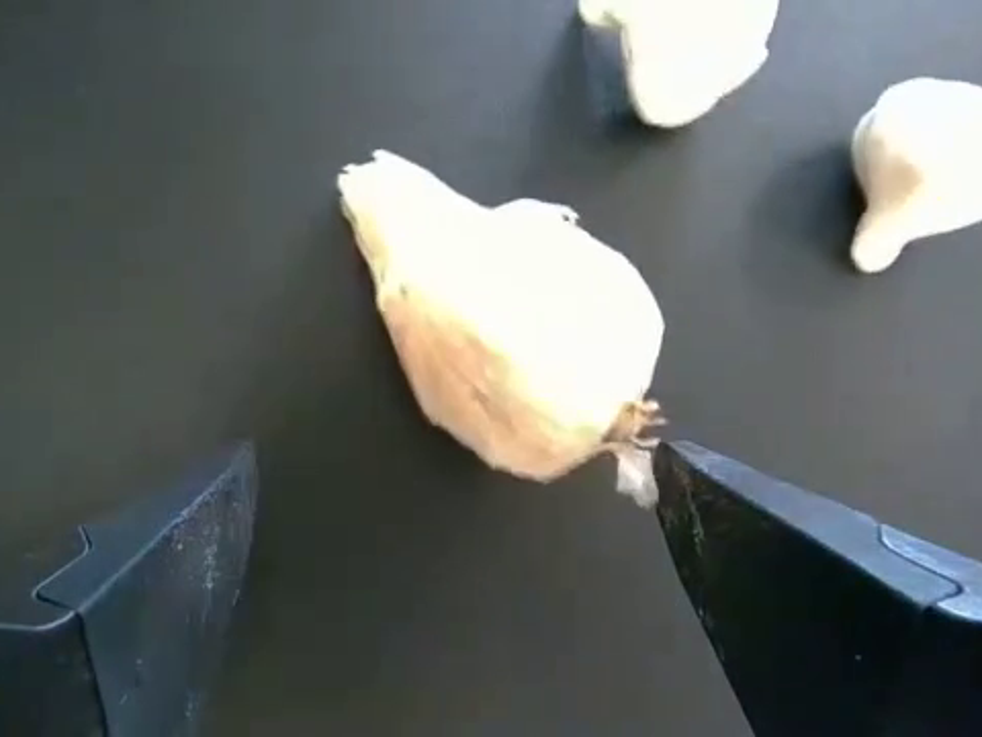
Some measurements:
The large whitish garlic bulb at pixel (516,326) sideways from the fingers: how far?
right: 0.004 m
camera view, up or down, to get the fingers pointed at the large whitish garlic bulb at pixel (516,326)
A) down
B) up
B) up
